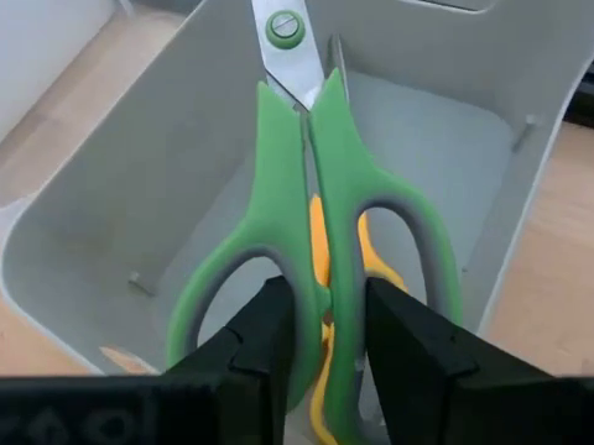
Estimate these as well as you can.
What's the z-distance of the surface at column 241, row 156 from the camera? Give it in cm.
22.0 centimeters

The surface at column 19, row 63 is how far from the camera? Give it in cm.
23.5 centimeters

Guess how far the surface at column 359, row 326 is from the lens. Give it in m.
0.099 meters

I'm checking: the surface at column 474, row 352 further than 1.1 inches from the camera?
yes

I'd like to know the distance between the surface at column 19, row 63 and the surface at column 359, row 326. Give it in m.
0.260 meters

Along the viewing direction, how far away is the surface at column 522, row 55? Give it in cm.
17.6 centimeters

